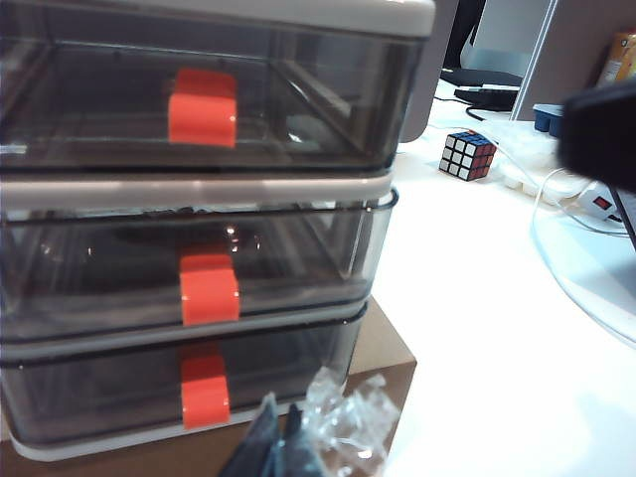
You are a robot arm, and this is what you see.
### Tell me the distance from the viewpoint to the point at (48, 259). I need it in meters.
roughly 0.132 meters

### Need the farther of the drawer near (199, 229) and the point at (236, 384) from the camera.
the point at (236, 384)

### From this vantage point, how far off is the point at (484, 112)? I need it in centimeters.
roughly 106.8 centimeters

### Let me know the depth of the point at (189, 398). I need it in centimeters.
roughly 15.8 centimeters

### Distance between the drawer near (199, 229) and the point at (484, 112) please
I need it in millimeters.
roughly 1055 millimeters

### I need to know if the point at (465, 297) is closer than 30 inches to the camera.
yes

